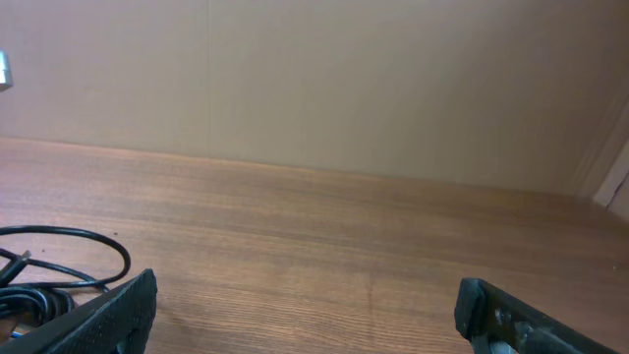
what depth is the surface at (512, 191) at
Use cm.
roughly 62.5 cm
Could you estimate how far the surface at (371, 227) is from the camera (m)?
roughly 0.466 m
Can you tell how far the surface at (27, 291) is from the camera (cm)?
roughly 26.8 cm
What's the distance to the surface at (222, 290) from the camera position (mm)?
roughly 333 mm
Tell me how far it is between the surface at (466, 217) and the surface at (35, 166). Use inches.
roughly 28.8 in
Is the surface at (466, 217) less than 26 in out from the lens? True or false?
true
